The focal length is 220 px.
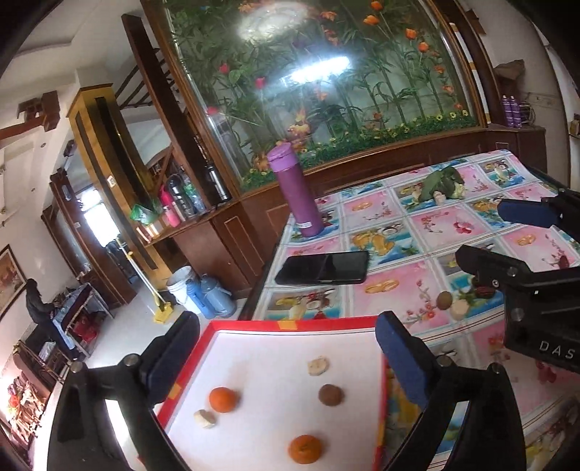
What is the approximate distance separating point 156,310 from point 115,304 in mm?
1739

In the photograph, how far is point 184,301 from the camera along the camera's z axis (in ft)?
5.82

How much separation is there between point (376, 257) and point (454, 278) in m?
0.15

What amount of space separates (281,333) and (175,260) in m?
2.01

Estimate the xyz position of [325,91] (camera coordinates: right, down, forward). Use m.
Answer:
(0.230, -0.943, 1.070)

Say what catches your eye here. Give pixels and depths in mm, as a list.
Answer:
- red-rimmed tray [290, 325]: 285 mm

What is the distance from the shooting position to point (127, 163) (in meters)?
1.62

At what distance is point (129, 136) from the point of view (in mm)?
1612

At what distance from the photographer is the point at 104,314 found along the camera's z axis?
280.4 centimetres

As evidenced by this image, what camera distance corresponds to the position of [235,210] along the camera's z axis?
149.3cm

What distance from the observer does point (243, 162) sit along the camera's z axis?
4.687 feet

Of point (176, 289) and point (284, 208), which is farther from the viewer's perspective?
point (176, 289)

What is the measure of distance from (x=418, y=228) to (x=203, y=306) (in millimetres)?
1638

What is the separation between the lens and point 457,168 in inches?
17.85

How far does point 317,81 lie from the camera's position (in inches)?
40.94

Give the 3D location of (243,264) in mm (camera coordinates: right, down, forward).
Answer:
(-321, 111, 1628)

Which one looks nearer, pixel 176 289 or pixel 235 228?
pixel 235 228

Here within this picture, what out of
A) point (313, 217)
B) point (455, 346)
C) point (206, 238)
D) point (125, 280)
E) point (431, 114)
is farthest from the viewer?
point (125, 280)
